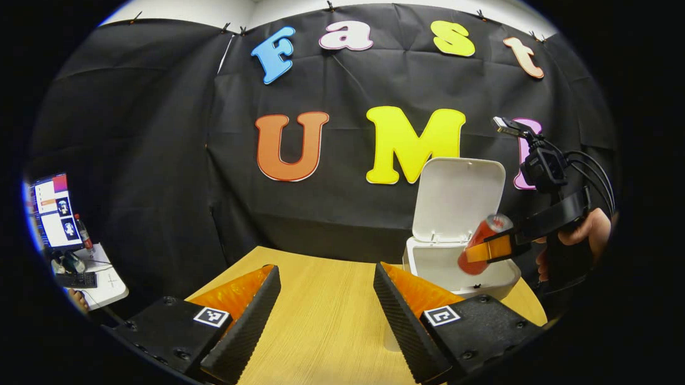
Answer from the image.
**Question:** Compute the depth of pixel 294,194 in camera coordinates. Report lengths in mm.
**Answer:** About 695 millimeters

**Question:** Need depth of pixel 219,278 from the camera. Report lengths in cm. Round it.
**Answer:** About 52 centimeters

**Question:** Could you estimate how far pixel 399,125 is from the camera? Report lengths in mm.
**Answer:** About 587 millimeters

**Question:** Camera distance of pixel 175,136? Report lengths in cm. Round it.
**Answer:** About 56 centimeters

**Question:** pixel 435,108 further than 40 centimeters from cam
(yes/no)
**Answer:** Yes

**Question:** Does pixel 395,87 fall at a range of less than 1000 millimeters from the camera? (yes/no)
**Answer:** Yes

